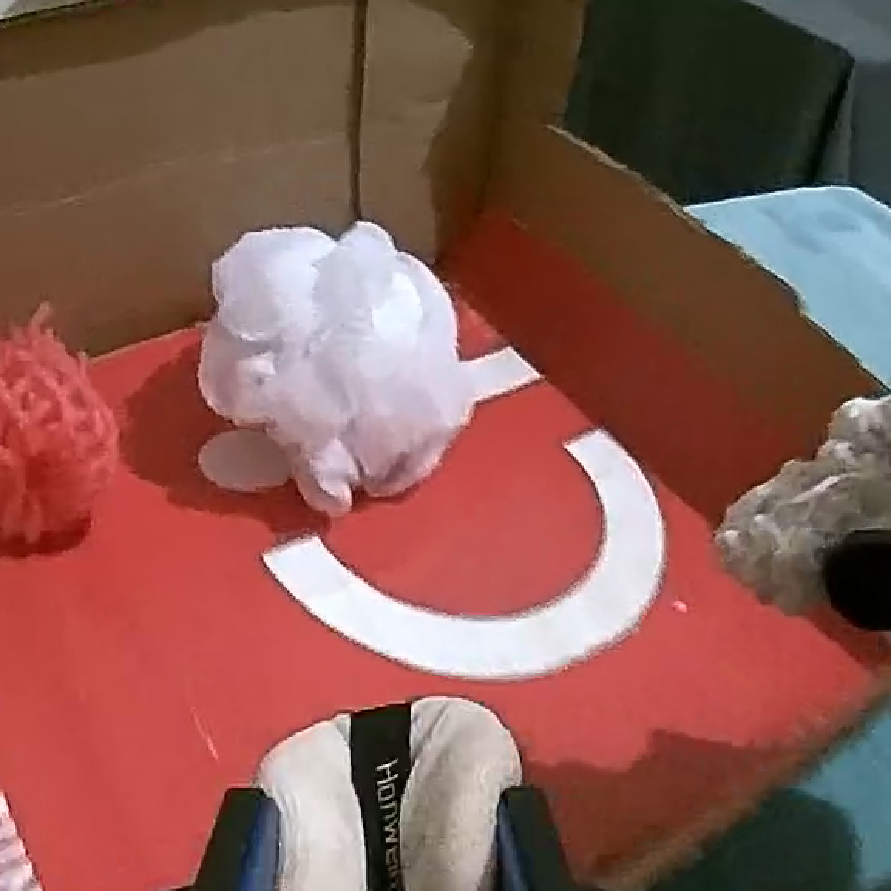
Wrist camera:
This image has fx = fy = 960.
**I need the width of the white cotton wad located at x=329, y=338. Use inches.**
3.5 inches.

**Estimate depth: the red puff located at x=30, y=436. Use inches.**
9.4 inches.

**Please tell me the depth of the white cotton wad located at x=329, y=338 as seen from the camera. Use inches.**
10.3 inches.

